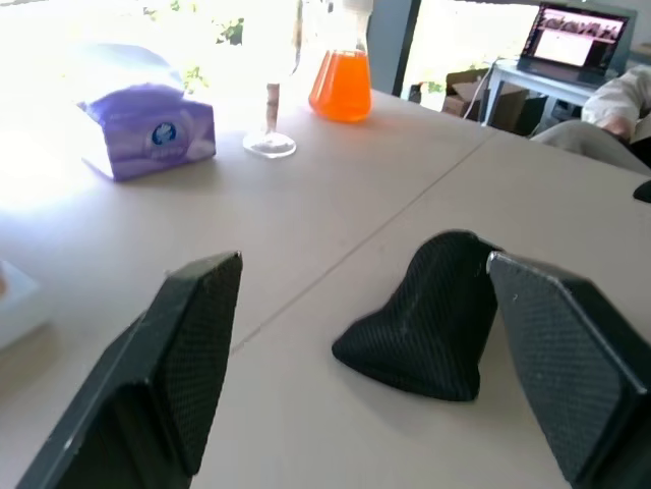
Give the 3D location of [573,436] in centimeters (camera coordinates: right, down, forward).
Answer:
(4.3, 3.3, 6.9)

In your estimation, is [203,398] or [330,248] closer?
[203,398]

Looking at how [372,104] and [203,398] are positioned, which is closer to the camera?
[203,398]

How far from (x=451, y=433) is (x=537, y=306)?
16.7cm

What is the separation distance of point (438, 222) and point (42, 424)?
0.346 m

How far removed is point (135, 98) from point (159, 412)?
0.366 meters

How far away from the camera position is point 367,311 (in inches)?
11.36

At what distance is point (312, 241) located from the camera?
1.144ft

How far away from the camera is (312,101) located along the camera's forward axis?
61.6 cm

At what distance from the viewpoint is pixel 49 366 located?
0.699ft

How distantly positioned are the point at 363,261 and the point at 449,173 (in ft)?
0.754

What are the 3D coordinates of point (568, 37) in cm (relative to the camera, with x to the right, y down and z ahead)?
(82.8, -71.4, 135.2)

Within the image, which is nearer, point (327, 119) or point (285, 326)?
point (285, 326)

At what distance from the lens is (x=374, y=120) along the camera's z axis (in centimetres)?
63.5

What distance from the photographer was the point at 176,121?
0.387 m

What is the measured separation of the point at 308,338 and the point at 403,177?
28.1cm

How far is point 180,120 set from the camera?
39.0 cm

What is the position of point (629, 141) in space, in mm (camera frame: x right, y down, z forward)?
(653, -227, 852)

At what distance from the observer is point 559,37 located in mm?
1364

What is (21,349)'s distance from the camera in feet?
0.715

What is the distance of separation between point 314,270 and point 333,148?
0.257 metres

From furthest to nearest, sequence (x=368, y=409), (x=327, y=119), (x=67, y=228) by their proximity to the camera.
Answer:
1. (x=327, y=119)
2. (x=67, y=228)
3. (x=368, y=409)

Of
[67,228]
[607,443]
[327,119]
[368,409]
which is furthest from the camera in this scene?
[327,119]
